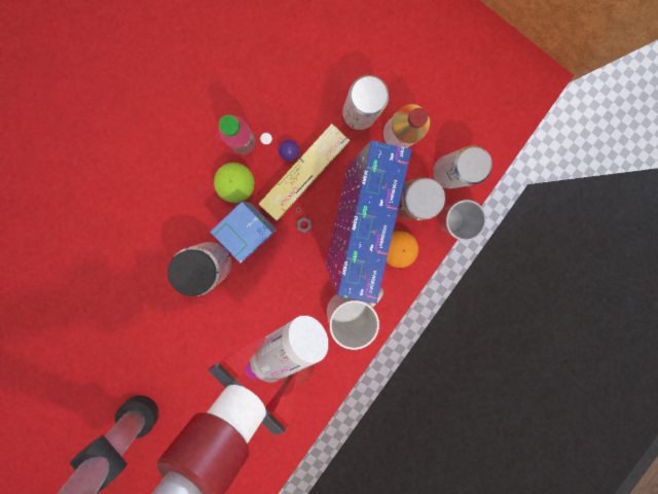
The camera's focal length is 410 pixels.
Report the point-to-point distance between the can near (463, 168) and the box near (243, 231).
Answer: 385 mm
Which is closest to the camera between the can near (463, 168) and the cup near (463, 220)?
Answer: the can
Give me the range from the camera to the box near (243, 231).
Answer: 676 mm
In this picture, how far from the camera is the ball near (289, 150)?
Answer: 746 mm
what is distance of the spot at (220, 368) to the camera
Answer: 463 mm
need distance the ball near (289, 150) to the spot at (338, 132)
Answer: 97 mm
